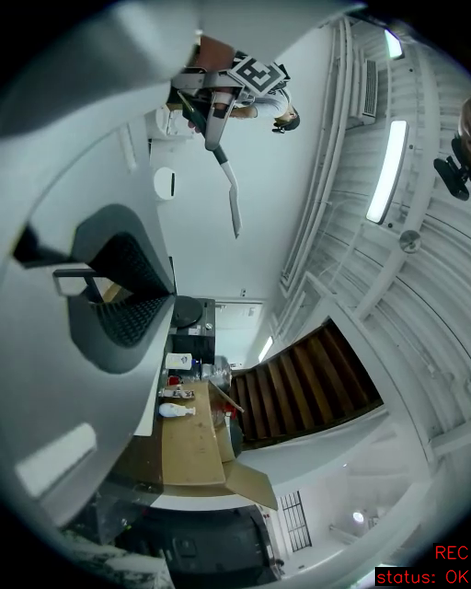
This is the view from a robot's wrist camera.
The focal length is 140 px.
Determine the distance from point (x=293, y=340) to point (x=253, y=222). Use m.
2.24 meters
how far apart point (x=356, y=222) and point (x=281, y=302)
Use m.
2.16 meters
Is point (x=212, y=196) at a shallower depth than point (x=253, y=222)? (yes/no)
yes
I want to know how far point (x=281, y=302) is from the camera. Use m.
3.16 meters
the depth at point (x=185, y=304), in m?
1.44 meters
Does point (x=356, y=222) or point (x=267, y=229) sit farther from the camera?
point (x=267, y=229)
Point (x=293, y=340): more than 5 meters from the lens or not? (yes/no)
no
